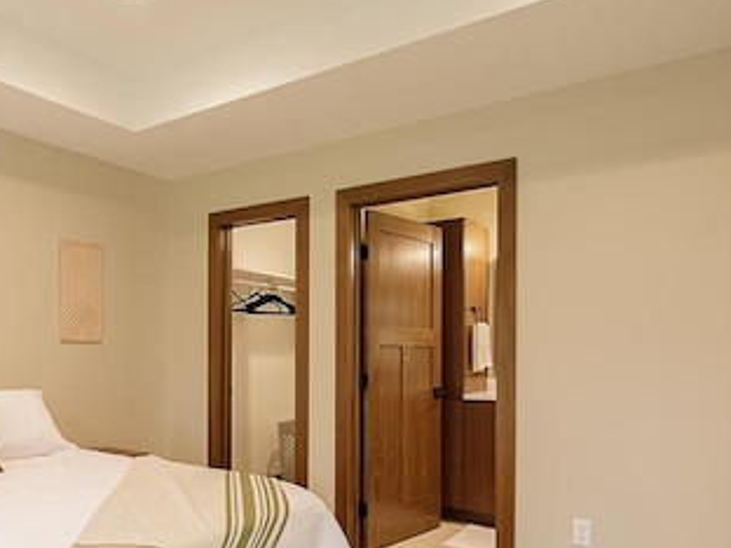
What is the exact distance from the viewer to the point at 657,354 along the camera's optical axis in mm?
2912

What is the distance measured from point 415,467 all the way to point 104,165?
9.24 ft

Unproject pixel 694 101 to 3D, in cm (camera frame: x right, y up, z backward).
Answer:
(132, 69, -296)

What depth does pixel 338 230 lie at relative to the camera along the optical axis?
376cm

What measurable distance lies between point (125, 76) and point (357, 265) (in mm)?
1669

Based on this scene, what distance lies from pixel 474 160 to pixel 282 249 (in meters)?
2.36

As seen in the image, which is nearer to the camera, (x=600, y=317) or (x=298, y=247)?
(x=600, y=317)

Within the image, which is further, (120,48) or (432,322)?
(432,322)

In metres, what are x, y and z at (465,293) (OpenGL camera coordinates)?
(0.68, -0.17, -4.78)

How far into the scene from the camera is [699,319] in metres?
2.86

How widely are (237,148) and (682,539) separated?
3.01 meters

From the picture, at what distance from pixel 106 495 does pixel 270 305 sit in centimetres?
296

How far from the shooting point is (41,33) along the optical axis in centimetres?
298

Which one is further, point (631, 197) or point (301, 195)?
point (301, 195)

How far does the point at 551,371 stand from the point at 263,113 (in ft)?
6.24

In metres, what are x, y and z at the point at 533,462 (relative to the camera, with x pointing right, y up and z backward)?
(0.76, -0.90, -3.09)

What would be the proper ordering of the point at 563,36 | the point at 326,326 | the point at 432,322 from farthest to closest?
the point at 432,322
the point at 326,326
the point at 563,36

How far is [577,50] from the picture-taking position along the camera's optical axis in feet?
9.36

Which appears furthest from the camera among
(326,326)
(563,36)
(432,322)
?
(432,322)

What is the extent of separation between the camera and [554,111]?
3234mm

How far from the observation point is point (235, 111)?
3.27 m

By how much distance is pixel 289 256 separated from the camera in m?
5.45

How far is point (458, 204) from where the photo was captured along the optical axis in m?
5.55
